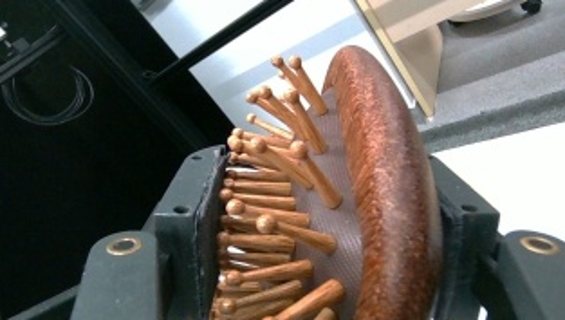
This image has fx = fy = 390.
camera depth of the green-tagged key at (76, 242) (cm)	No green-tagged key in this image.
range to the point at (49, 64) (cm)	130
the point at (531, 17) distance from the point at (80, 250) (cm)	183
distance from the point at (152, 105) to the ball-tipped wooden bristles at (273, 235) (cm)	140
